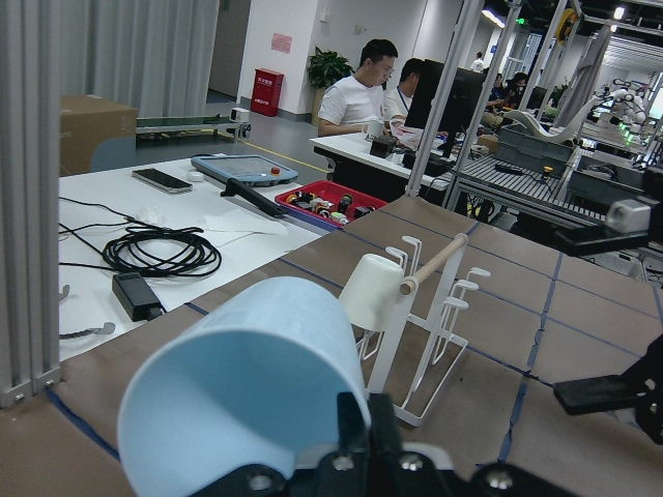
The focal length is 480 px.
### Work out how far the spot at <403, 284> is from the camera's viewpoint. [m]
Around 0.536 m.

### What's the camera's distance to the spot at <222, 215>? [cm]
The depth is 123.0 cm.

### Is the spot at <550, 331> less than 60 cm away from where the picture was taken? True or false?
false

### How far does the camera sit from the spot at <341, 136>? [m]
That's 2.524 m.

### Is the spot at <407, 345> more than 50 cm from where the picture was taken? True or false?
true

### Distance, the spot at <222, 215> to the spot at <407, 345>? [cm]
That's roughly 67.0 cm.

